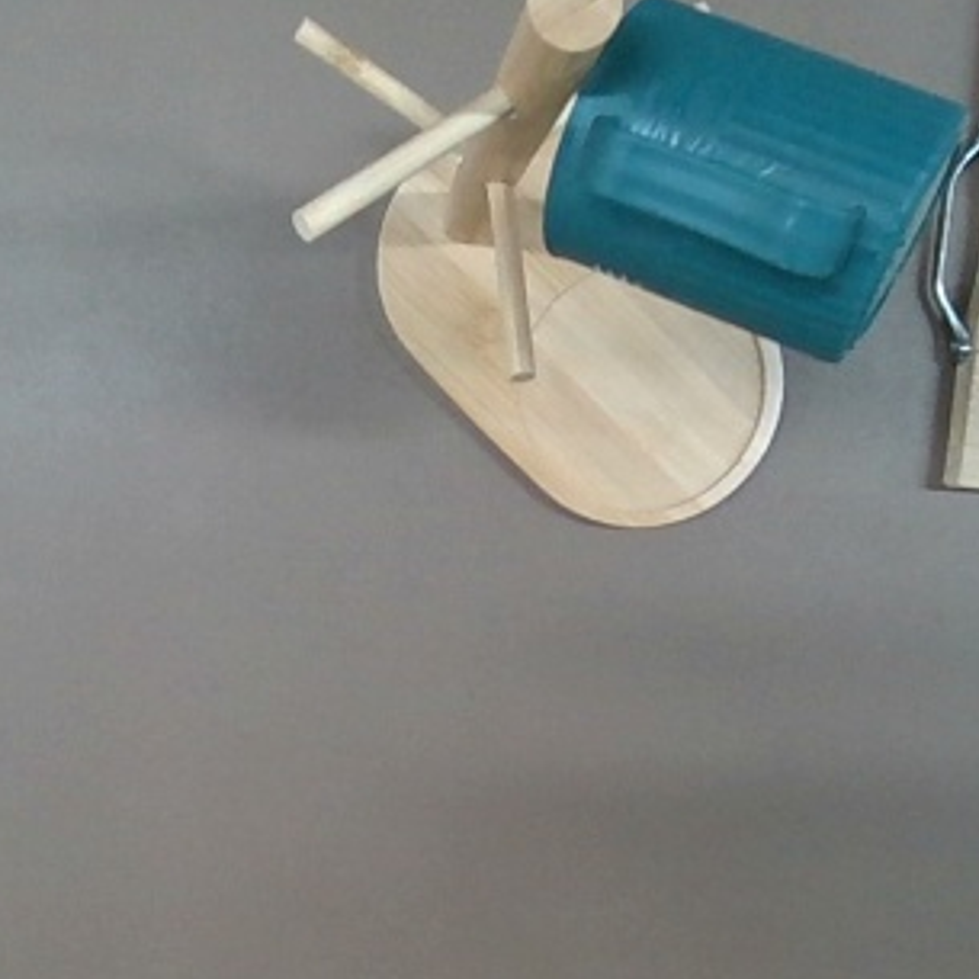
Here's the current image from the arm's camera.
Query: Let me know the depth of the teal cup at x=746, y=174.
Result: 327 mm
Query: How wide does the hand have to open to take the teal cup at x=746, y=174?
Result: 100 mm
